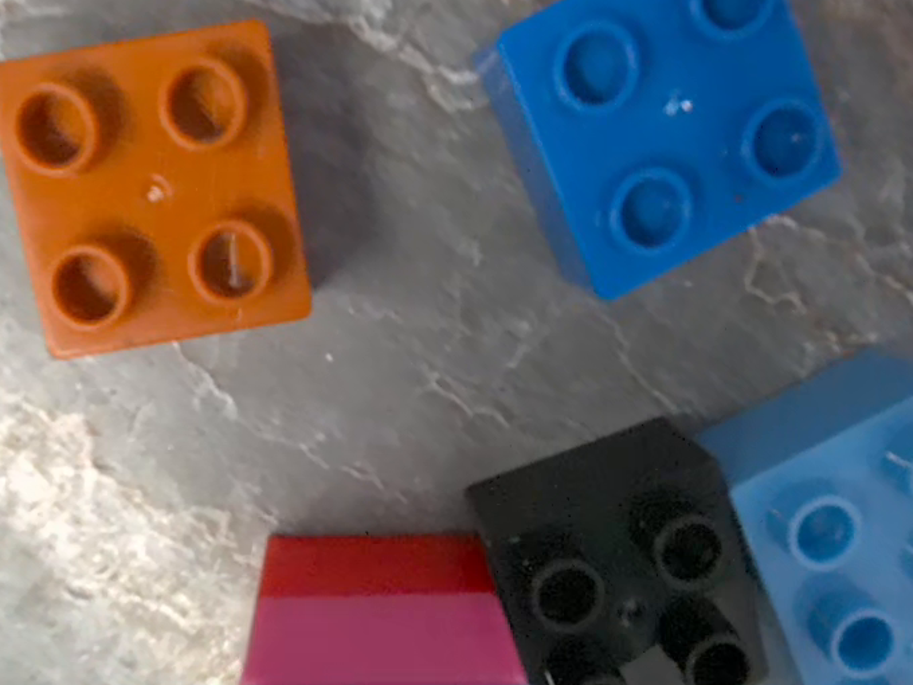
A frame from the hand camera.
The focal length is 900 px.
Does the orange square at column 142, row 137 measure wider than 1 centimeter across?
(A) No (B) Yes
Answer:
(B) Yes
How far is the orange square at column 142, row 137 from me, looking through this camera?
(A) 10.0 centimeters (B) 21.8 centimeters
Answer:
(A) 10.0 centimeters
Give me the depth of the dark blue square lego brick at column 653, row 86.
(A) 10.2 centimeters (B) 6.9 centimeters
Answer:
(A) 10.2 centimeters
